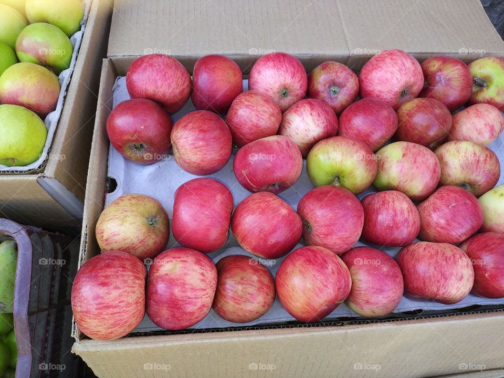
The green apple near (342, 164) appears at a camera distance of 43.2 cm.
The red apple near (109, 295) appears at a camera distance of 34.8 cm.
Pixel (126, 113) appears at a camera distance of 43.8 cm.
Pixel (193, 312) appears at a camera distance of 37.3 cm.
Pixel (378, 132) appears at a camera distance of 46.3 cm.
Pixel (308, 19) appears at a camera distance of 56.0 cm.
